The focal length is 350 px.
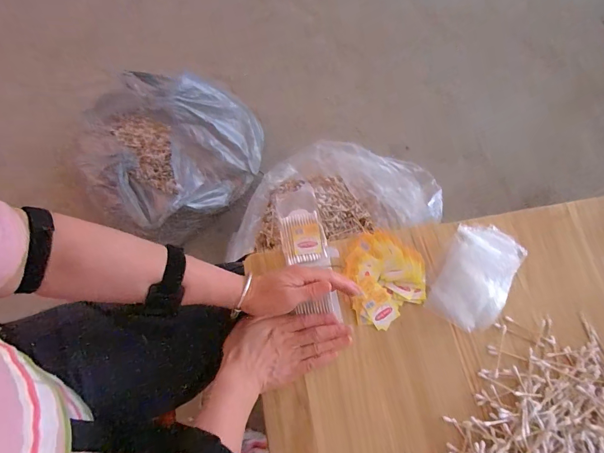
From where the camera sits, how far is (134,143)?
0.945m

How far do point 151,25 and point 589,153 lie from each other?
1433 mm

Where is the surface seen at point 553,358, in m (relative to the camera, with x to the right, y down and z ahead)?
(0.321, 0.168, 0.443)

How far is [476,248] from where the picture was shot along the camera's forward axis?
18.58 inches

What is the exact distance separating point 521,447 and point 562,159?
3.435 ft

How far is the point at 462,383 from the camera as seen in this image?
1.418 ft

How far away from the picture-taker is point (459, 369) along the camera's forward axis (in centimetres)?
43.6

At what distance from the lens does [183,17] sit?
3.426 feet

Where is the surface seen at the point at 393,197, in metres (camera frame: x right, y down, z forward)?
(0.230, -0.074, 0.876)

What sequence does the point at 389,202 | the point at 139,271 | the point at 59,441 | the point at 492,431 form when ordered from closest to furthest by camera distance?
the point at 59,441 < the point at 139,271 < the point at 492,431 < the point at 389,202

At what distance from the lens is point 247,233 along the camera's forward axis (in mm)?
895

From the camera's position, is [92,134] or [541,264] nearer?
[541,264]

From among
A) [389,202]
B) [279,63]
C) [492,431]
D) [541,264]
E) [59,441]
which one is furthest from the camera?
[279,63]

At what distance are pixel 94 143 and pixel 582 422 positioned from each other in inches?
45.75

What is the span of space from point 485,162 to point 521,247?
2.642ft

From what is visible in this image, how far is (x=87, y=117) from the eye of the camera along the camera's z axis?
954 mm

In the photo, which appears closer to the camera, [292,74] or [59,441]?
[59,441]

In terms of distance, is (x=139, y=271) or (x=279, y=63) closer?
(x=139, y=271)

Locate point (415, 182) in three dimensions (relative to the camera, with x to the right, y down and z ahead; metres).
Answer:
(0.284, -0.110, 0.867)

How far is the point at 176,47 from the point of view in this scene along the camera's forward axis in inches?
44.55

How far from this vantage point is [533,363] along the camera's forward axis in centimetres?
44.0

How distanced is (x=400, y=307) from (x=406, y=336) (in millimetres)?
38

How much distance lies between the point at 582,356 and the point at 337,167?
620 mm
